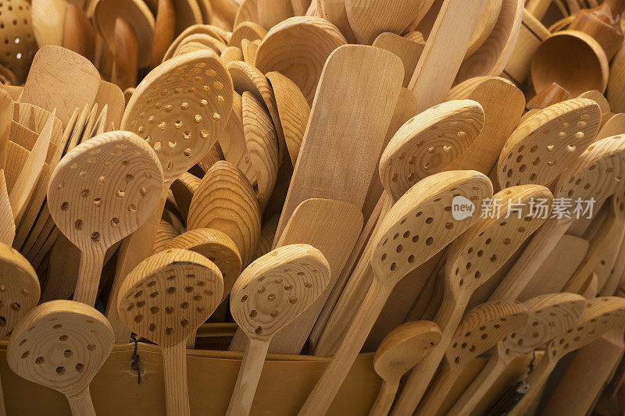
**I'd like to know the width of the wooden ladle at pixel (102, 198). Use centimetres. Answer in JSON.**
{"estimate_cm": 7.7}

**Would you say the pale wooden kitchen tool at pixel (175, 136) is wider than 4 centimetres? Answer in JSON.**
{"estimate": true}

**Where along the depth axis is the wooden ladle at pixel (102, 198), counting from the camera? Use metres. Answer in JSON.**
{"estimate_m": 0.621}

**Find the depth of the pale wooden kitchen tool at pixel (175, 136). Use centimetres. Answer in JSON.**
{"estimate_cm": 67.9}

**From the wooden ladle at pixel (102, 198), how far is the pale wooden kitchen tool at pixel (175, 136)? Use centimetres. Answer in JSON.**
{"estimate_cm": 8.9}

